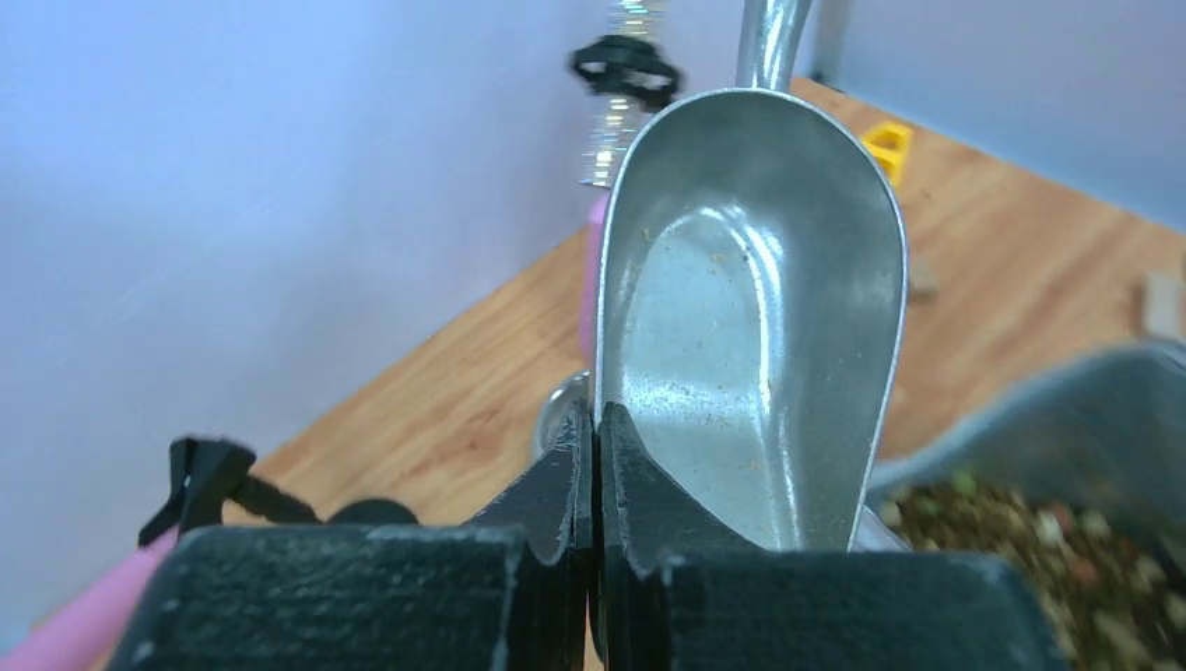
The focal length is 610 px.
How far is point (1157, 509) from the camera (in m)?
0.285
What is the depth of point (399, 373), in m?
0.675
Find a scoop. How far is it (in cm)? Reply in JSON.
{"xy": [751, 301], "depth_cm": 17.3}
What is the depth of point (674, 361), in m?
0.166
